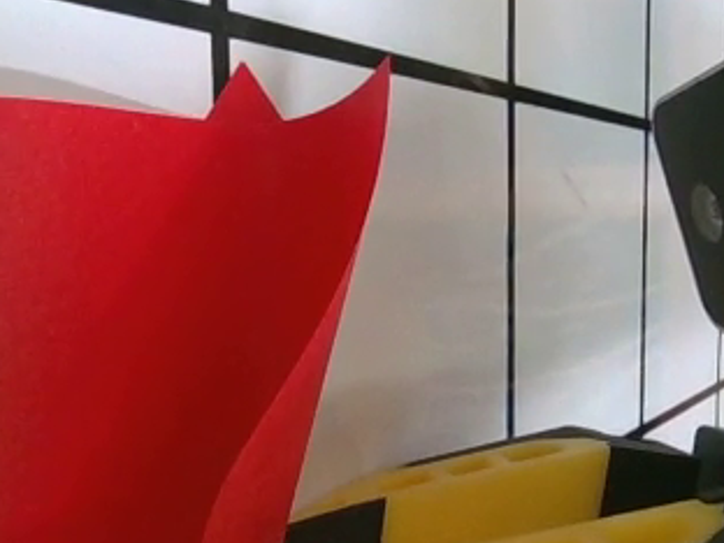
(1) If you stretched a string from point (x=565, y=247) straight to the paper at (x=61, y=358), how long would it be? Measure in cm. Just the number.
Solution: 16.5
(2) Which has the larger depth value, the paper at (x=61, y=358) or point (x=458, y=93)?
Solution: point (x=458, y=93)
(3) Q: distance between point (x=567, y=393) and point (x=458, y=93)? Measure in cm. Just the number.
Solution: 9.6
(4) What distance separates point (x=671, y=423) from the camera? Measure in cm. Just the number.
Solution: 33.8
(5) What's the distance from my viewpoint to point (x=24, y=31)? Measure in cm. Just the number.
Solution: 11.1
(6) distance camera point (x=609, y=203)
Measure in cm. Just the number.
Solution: 27.7
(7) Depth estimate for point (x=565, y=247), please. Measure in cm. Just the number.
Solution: 25.1
